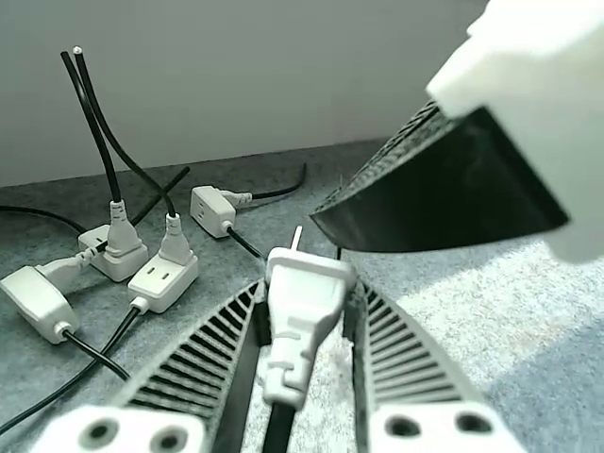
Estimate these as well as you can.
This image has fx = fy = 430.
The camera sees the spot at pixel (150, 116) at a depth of 43 centimetres.
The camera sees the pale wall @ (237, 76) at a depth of 45 centimetres.
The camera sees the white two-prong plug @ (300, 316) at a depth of 11 centimetres.
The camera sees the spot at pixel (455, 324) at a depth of 34 centimetres.
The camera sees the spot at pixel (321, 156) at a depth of 60 centimetres.
